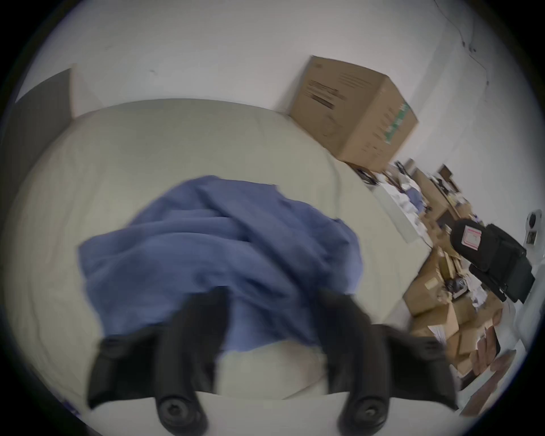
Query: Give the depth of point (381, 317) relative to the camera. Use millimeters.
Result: 254 mm.
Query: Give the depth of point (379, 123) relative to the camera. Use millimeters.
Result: 590 mm.
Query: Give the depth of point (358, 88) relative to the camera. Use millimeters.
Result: 523 mm.
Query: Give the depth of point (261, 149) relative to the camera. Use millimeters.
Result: 500 mm.
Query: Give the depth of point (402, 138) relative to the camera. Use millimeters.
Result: 727 mm.
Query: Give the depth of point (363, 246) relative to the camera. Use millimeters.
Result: 372 mm.
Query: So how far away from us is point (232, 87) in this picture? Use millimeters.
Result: 746 mm.
